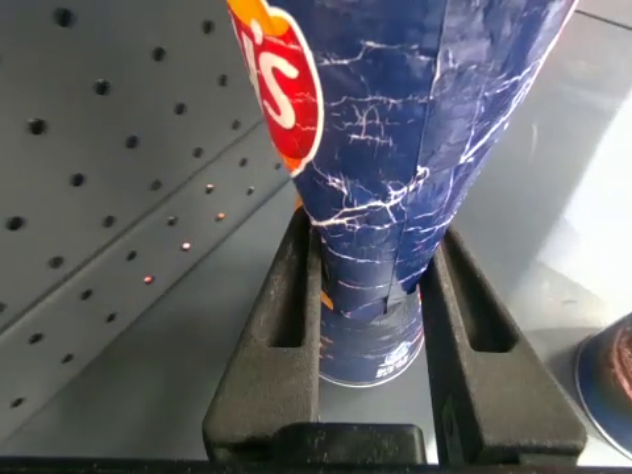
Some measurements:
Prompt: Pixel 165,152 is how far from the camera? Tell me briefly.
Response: I'd estimate 187 millimetres.

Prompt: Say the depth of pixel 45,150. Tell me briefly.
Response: Somewhere near 146 millimetres.

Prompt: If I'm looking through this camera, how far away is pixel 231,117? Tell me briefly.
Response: I'd say 209 millimetres.

